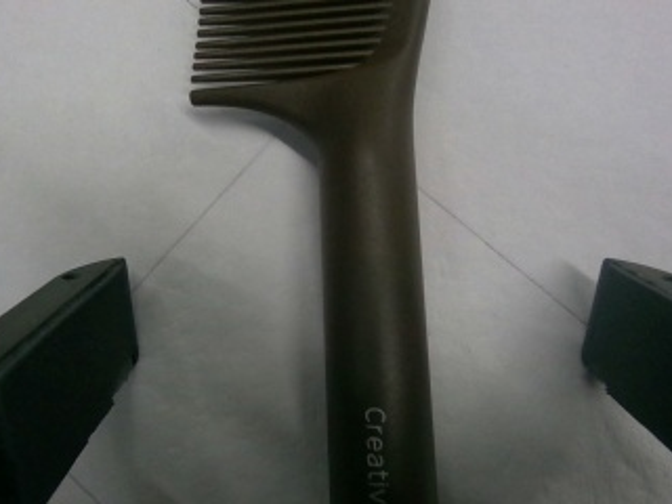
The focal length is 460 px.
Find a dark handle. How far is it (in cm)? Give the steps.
Pixel: (376, 349)
Edge pixels: (326, 314), (423, 311)
Size in pixels = sqrt((423 - 326)^2 + (314 - 311)^2) = 97 px
Physical size ≈ 1.7 cm
Distance from the camera = focal length * physical size / size in pixels = 460 * 1.7 / 97 = 8.1 cm
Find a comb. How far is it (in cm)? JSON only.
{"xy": [309, 61], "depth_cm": 9.3}
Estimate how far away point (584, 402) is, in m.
0.09
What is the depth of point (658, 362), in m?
0.07
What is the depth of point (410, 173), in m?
0.09
